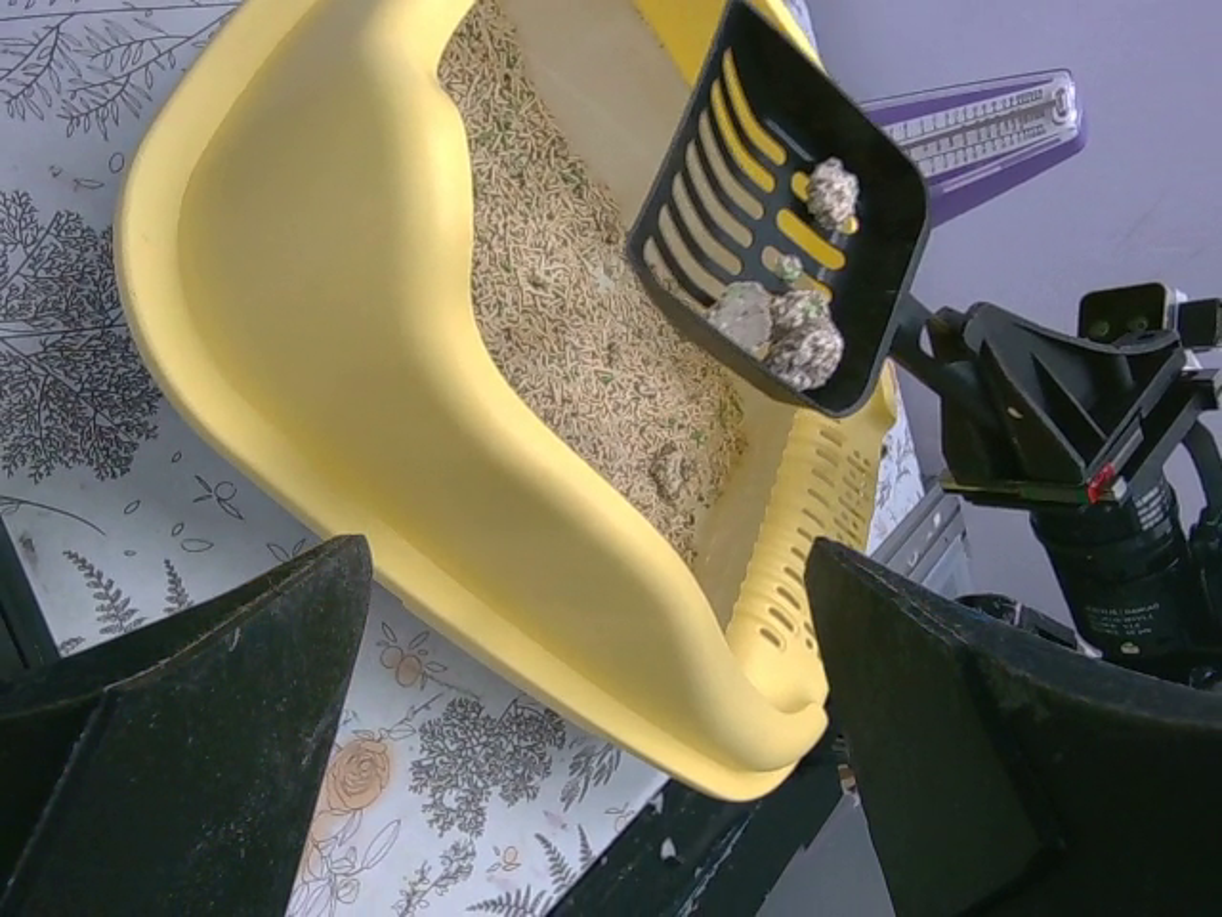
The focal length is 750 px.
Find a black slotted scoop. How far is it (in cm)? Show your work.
Location: (766, 115)
Edge pixels: (727, 365), (843, 95)
Span in pixels = √((843 - 727)² + (365 - 95)²) = 294 px
Actual span ≈ 10.1 cm
Distance from the camera = focal length · actual span / span in pixels = 750 · 10.1 / 294 = 25.8 cm
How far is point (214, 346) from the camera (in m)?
0.18
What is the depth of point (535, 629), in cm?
24.0
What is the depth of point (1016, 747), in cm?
7.5
